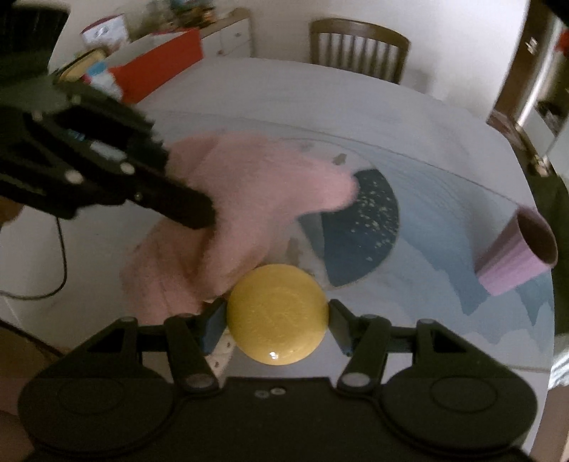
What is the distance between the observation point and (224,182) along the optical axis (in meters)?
0.115

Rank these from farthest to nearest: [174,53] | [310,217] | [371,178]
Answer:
[174,53] > [371,178] > [310,217]

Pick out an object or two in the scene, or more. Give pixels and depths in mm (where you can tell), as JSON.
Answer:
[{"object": "chair", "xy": [359, 50], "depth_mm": 978}, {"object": "cloth", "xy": [245, 199], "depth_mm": 116}, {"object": "table", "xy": [320, 92], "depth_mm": 494}, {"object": "cup", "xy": [516, 252]}, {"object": "round container", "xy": [277, 315], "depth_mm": 121}]

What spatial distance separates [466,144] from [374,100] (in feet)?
0.719

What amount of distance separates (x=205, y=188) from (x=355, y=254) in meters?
0.224

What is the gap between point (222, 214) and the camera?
11.9 centimetres

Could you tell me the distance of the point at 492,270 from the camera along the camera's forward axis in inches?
9.57

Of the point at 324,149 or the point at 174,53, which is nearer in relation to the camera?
the point at 324,149

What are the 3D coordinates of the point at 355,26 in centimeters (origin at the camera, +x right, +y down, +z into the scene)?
(33.8, -98.0, 84.8)

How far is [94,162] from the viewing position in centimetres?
8.5

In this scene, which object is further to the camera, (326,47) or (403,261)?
(326,47)

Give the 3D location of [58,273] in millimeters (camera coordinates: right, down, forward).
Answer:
(-330, 44, 292)

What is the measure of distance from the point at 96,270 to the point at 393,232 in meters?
0.396

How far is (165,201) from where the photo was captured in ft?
0.364

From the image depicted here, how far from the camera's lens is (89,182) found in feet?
0.276

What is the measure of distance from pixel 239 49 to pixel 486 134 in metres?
1.113

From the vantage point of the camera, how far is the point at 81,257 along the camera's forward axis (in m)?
0.306

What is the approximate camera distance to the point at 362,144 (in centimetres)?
40.1
